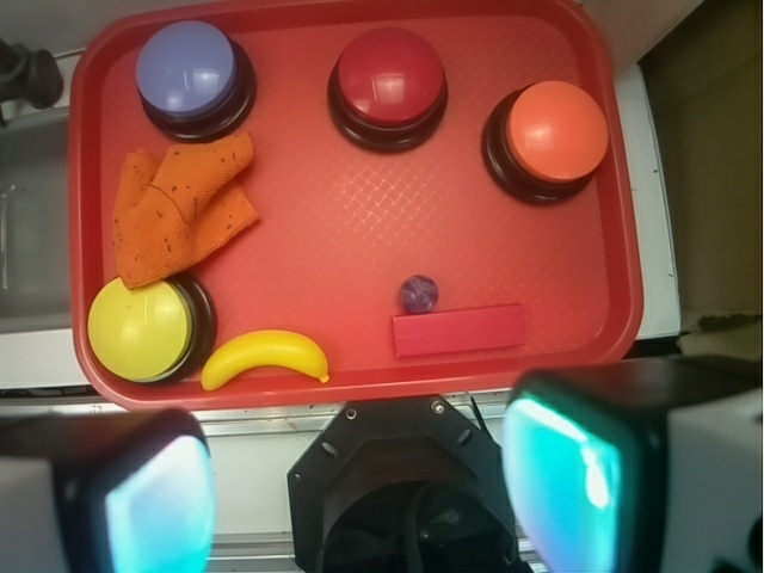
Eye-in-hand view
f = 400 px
Work out how long the block is. Answer in centimetres. Leave out the unit.
9.4
Planning a pinch grasp: is the block narrower than the 5.4 cm finger gap?
Yes
Compute the norm of the vector from the ball at x=420, y=293 to the block at x=458, y=331. Answer in centimetres. Leave out the unit.
4.0
